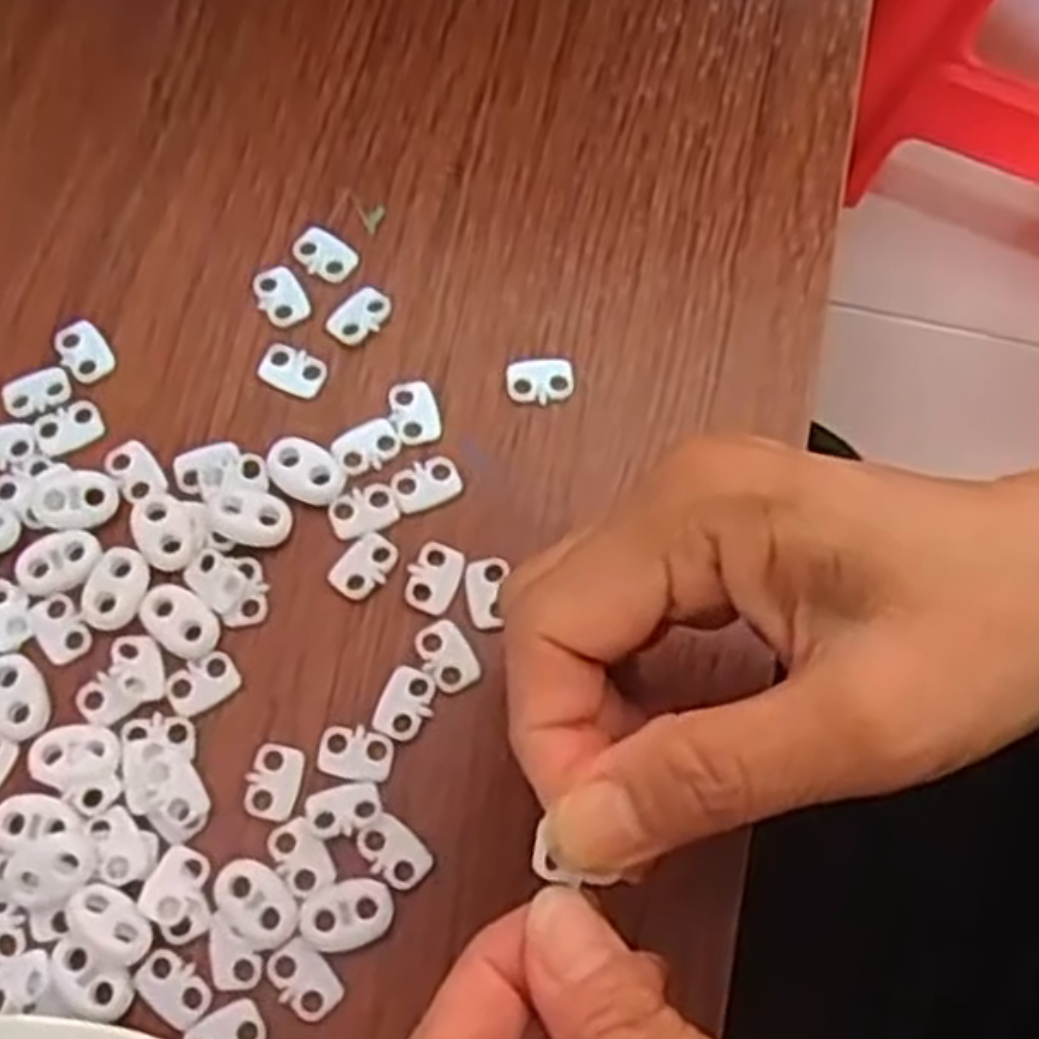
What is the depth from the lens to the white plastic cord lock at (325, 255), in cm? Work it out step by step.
Opposite edges: (297, 238), (351, 275)
Physical size across the view ≈ 1.9 cm
Apparent size = √((351 - 297)² + (275 - 238)²) = 65 px
Focal length ≈ 1200 px
Depth = focal length × physical size / apparent size = 1200 × 1.9 / 65 = 35.1 cm
